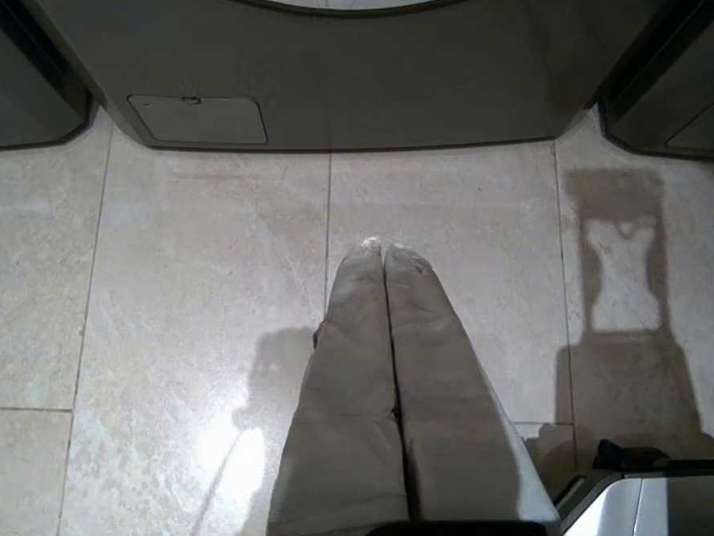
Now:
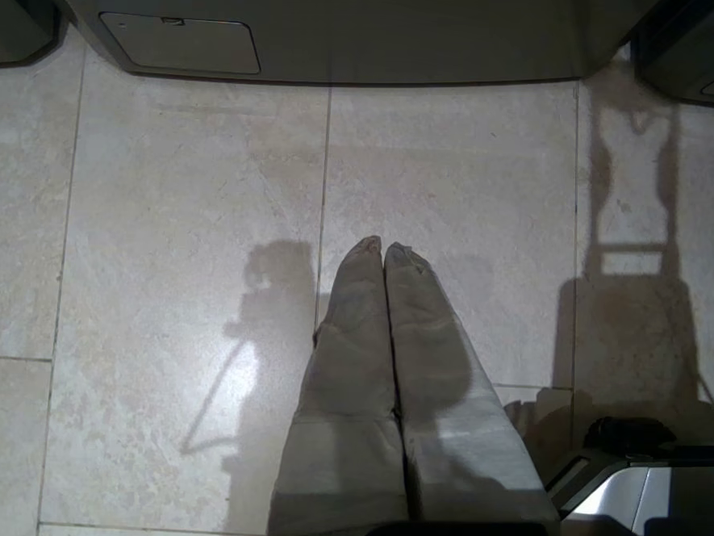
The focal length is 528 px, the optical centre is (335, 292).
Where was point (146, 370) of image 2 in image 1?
[161, 417]
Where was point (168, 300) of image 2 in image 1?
[183, 350]
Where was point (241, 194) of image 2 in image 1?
[251, 250]
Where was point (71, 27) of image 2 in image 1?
[101, 110]
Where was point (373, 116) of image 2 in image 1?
[369, 177]
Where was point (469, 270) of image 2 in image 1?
[465, 313]
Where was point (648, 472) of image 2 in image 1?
[642, 483]
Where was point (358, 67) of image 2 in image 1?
[354, 134]
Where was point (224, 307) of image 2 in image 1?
[236, 355]
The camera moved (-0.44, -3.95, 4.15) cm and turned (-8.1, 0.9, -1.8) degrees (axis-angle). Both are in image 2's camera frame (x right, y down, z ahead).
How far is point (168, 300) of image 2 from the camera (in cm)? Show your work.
Same point in image 1: (183, 350)
Lens distortion: small
With the camera's turn undone = (183, 350) rotated by (8.1, -0.9, 1.8) degrees = (174, 270)
Shift in y = 270 - 300 = -30 px
Pixels from centre = 270 - 292 = -22 px
Depth = (focal length × move down - pixels from centre × move ahead) / shift = (528 × (-3.95) - (-22) × 4.15) / (-30) = (-2085.6 - (-91.3)) / (-30) = -1994.3 / (-30) = 66.5 cm
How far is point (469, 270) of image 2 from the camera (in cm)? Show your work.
Same point in image 1: (465, 313)
Lens distortion: small
With the camera's turn undone = (465, 313) rotated by (8.1, -0.9, 1.8) degrees = (457, 242)
Shift in y = 242 - 270 = -28 px
Pixels from centre = 242 - 292 = -50 px
Depth = (focal length × move down - pixels from centre × move ahead) / shift = (528 × (-3.95) - (-50) × 4.15) / (-28) = (-2085.6 - (-207.5)) / (-28) = -1878.1 / (-28) = 67.1 cm
